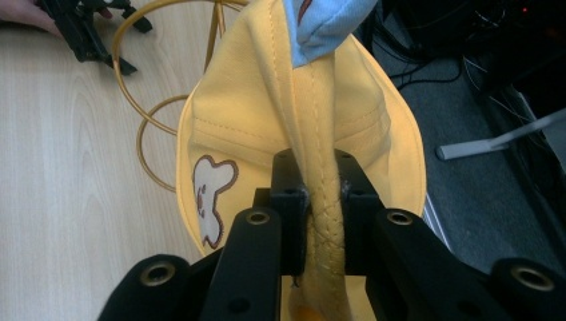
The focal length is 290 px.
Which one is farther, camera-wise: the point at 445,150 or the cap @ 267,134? point at 445,150
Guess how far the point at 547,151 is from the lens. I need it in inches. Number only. 63.2
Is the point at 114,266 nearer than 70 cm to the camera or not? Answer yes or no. Yes
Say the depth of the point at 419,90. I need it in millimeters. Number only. 1542
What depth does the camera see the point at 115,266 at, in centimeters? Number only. 34.6
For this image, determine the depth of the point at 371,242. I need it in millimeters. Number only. 78
